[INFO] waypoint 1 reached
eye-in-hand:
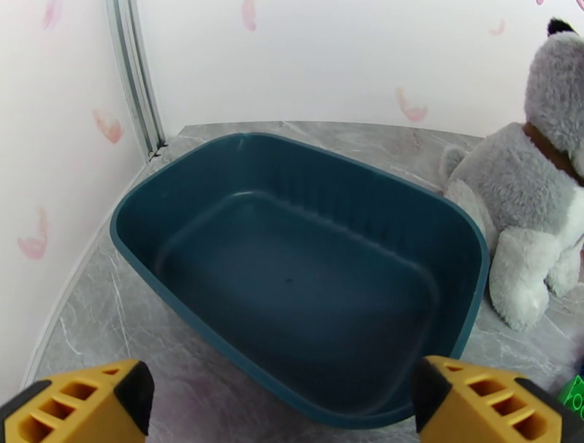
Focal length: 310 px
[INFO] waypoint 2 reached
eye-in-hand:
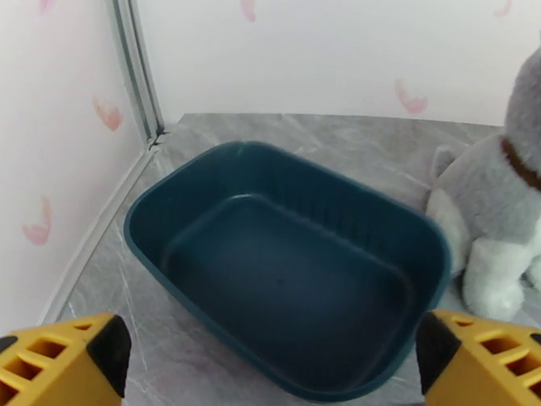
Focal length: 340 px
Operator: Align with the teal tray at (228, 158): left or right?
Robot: left
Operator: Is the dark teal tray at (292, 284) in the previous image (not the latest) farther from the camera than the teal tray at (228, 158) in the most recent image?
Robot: No
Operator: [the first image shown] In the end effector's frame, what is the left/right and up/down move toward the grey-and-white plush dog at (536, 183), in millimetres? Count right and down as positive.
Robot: 157, -47
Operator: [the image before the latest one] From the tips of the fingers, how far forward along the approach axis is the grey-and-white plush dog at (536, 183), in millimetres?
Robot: 76
